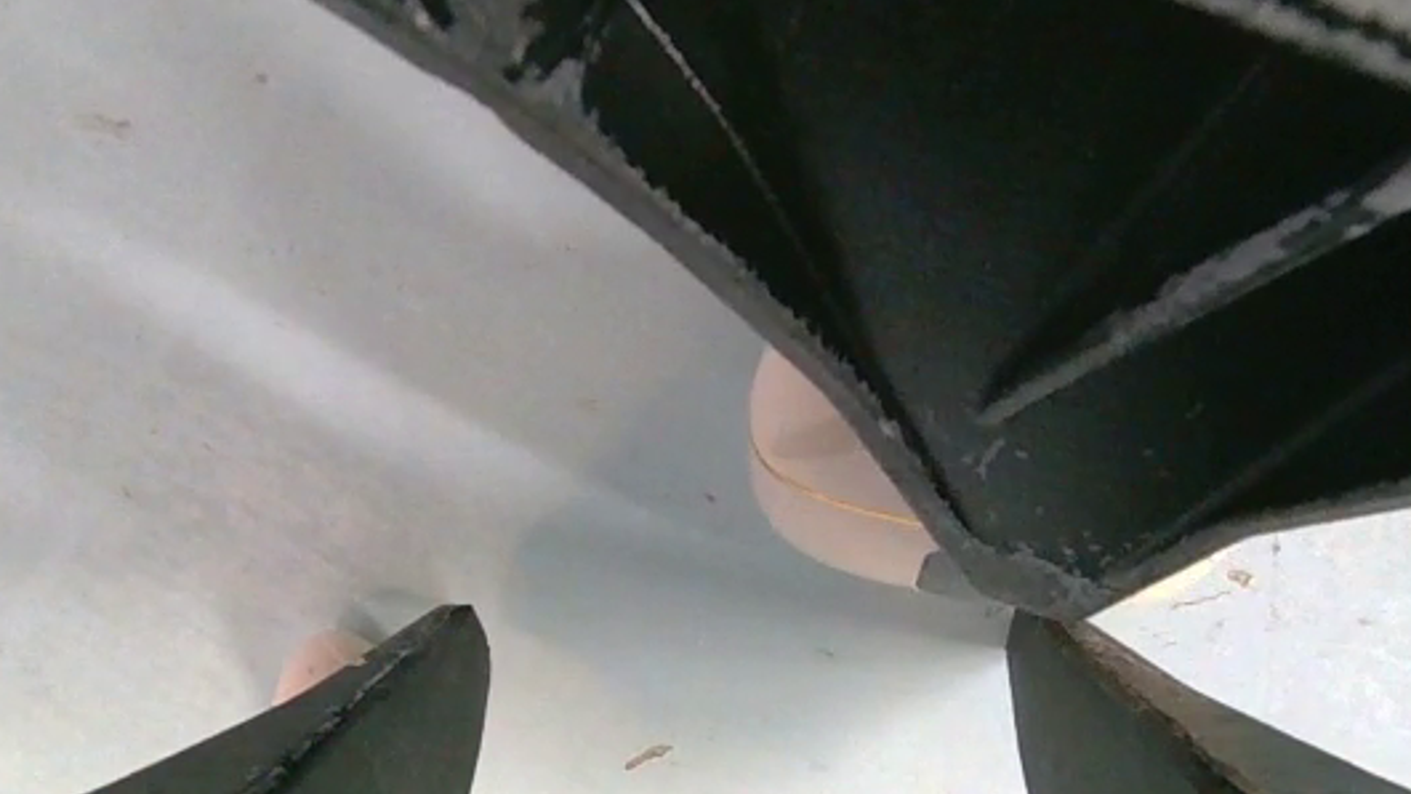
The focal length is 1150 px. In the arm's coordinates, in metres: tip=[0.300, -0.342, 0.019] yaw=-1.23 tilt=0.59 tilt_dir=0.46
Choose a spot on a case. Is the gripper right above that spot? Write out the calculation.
Case: pixel (818, 475)
Where the gripper would land: (749, 611)
Gap right in the picture ≈ 0.010 m
Gap up in the picture ≈ 0.021 m
Picture right, in the arm's axes = (cos(yaw), sin(yaw)) = (cos(-1.23), sin(-1.23)) = (0.334, -0.942)
Picture up, in the arm's axes = (-sin(yaw), cos(yaw)) = (0.942, 0.334)
Move = gap right · picture right + gap up · picture up = 0.010 · (0.334, -0.942) + 0.021 · (0.942, 0.334) = (0.023, -0.002) m
Goal = tip + move = (0.300, -0.342) + (0.023, -0.002) = (0.323, -0.344) m
Length of the move = √(0.023² + (-0.002)²) = 0.023 m
Lined up (within 0.02 m)? 0.023 ≥ 0.02, so no
